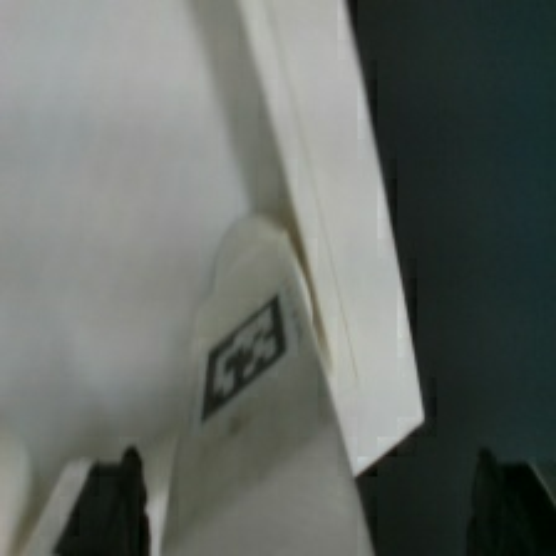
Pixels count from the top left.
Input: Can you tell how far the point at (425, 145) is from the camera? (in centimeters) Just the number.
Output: 15.6
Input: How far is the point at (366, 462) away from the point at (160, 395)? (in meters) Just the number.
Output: 0.081
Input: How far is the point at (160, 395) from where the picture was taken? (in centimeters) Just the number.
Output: 15.5
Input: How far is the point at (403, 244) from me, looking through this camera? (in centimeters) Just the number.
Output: 16.2
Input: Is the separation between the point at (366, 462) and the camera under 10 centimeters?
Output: no
